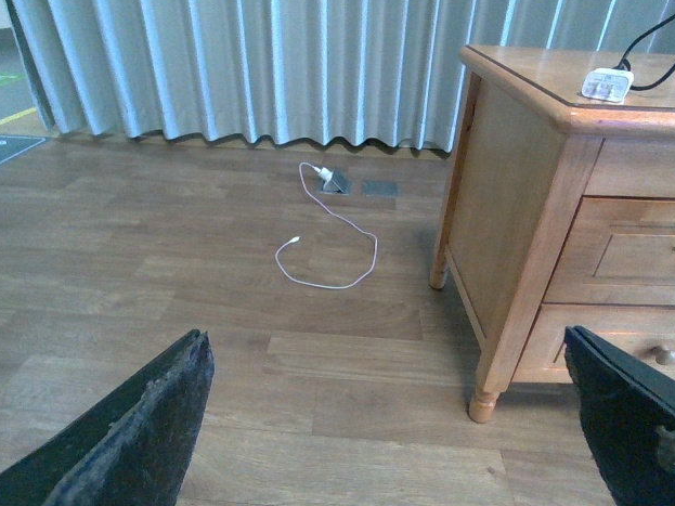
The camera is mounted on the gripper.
* **real distance the wooden nightstand at (514, 211) to the pleated grey curtain at (265, 70) (cm):** 136.1
* **the pleated grey curtain at (265, 70)/the small white rectangular charger block at (608, 86) farther from lens:** pleated grey curtain
* **depth of the wooden nightstand at (514, 211) (cm):** 55.7
* **distance camera to pixel (85, 373) (cm):** 78.3
* **camera-to-pixel (471, 237) distance (cm):** 76.0
* **pixel (265, 350) depth estimate (cm):** 84.1
